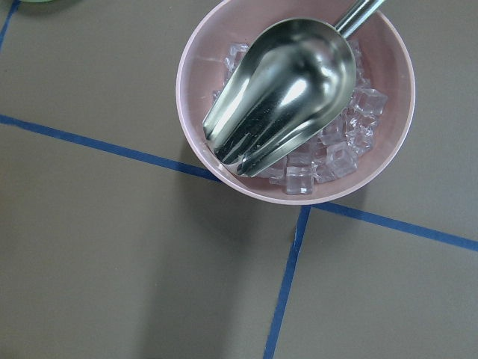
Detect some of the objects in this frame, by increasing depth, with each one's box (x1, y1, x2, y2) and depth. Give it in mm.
- metal scoop: [203, 0, 385, 177], 303 mm
- pink bowl: [176, 0, 415, 205], 314 mm
- clear ice cube: [326, 141, 358, 178], 324 mm
- clear ice cube: [285, 166, 314, 194], 325 mm
- clear ice cube: [257, 157, 287, 184], 326 mm
- clear ice cube: [350, 88, 388, 115], 327 mm
- clear ice cube: [346, 126, 374, 156], 327 mm
- clear ice cube: [356, 67, 371, 88], 328 mm
- clear ice cube: [287, 138, 317, 167], 329 mm
- clear ice cube: [313, 156, 337, 183], 330 mm
- clear ice cube: [312, 138, 326, 161], 330 mm
- clear ice cube: [318, 114, 345, 146], 331 mm
- clear ice cube: [348, 39, 362, 58], 333 mm
- clear ice cube: [344, 108, 379, 132], 333 mm
- clear ice cube: [355, 55, 364, 74], 338 mm
- clear ice cube: [224, 43, 249, 83], 343 mm

